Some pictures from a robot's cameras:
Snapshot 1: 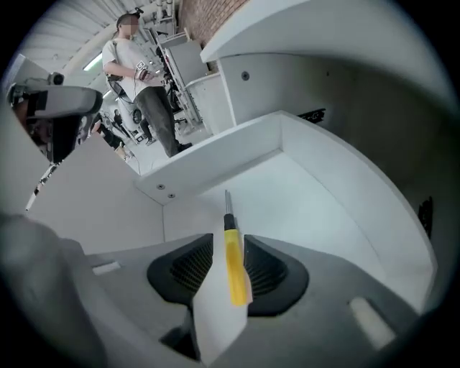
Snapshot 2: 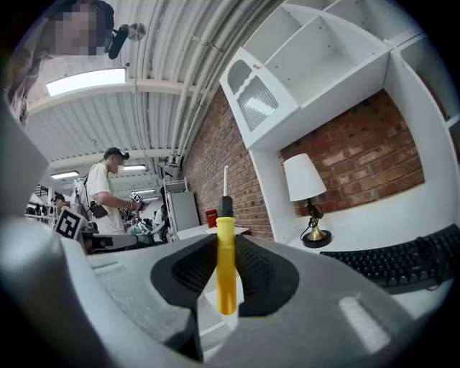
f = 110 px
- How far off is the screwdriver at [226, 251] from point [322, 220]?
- 0.587 m.
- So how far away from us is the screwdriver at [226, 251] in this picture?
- 0.099 m.
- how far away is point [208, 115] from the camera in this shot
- 1.540 m.
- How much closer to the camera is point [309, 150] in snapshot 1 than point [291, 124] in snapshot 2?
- 0.236 m.
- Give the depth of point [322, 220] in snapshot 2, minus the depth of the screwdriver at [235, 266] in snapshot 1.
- 0.312 m.
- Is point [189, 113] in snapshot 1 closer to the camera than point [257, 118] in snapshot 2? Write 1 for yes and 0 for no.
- 0
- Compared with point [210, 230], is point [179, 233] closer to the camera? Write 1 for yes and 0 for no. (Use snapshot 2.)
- 0
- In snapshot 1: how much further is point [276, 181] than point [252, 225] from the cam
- 0.027 m.
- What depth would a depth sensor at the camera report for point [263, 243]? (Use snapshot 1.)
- 0.080 m.
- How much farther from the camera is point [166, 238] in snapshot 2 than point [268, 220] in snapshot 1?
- 2.092 m.
